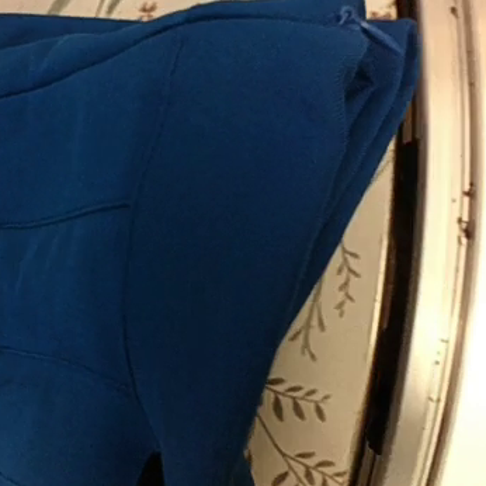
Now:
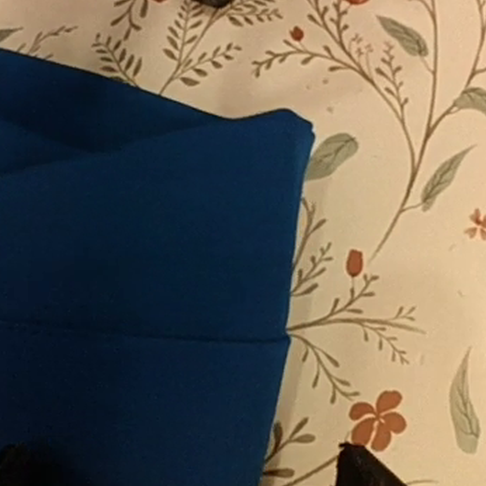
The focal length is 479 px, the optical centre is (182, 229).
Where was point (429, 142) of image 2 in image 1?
out of view
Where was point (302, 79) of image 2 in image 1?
out of view
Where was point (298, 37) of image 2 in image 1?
out of view
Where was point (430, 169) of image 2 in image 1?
out of view
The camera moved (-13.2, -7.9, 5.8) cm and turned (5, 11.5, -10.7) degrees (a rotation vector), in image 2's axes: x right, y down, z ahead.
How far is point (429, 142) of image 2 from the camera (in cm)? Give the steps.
Match in image 1: out of view, so can't triangulate
Depth by eye ~ 14.3 cm
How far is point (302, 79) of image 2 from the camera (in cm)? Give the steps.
Match in image 1: out of view, so can't triangulate
Depth by eye ~ 15.8 cm
